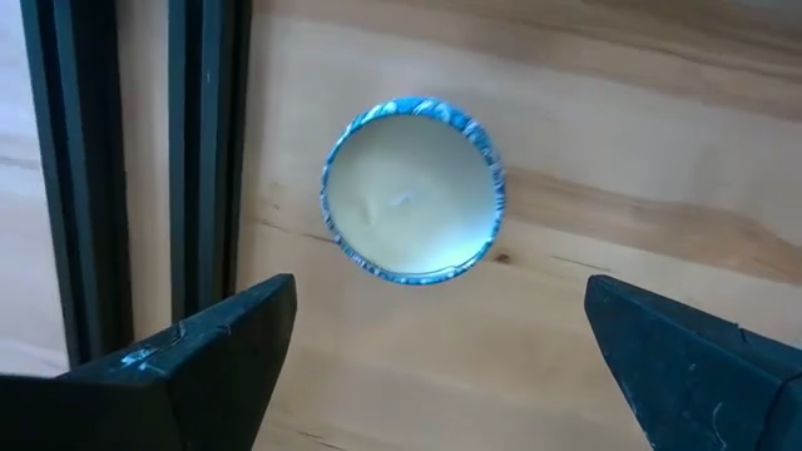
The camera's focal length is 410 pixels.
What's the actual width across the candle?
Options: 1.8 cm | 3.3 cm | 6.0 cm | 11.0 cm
6.0 cm
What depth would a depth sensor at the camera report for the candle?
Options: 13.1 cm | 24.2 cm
13.1 cm
